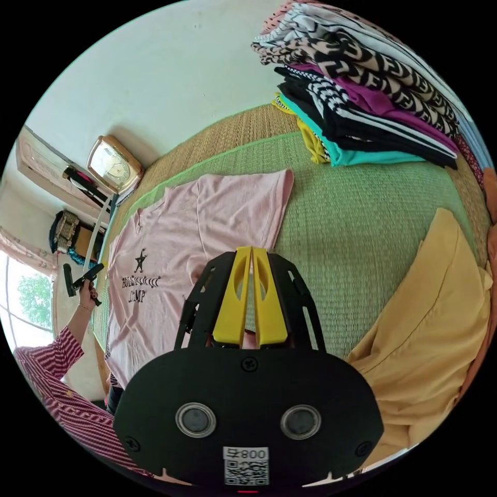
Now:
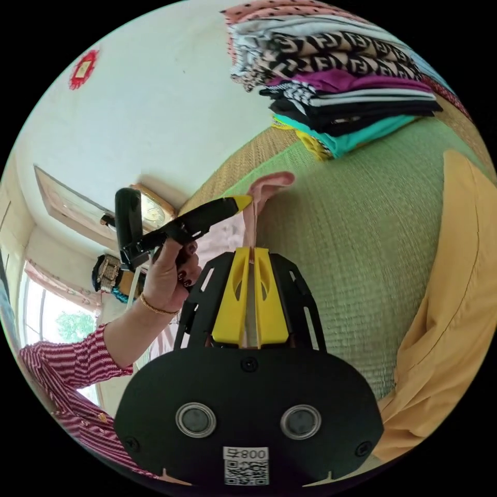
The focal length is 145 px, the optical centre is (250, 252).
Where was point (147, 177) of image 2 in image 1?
[118, 128]
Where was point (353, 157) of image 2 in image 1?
[349, 171]
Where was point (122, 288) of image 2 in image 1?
[78, 249]
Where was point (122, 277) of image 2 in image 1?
[78, 236]
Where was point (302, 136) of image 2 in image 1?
[303, 128]
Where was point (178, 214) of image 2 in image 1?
[145, 173]
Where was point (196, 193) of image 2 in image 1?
[169, 154]
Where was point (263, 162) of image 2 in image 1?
[253, 140]
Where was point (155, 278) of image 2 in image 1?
moved
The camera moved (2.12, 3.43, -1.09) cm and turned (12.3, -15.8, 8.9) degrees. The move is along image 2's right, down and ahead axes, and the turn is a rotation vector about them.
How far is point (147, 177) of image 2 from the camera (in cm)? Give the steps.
Same point in image 1: (118, 128)
Lens distortion: too large to triangulate
Depth by eye ≈ 60.2 cm
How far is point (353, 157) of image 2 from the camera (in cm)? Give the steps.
Same point in image 1: (349, 171)
Lens distortion: too large to triangulate
Depth by eye ≈ 17.2 cm
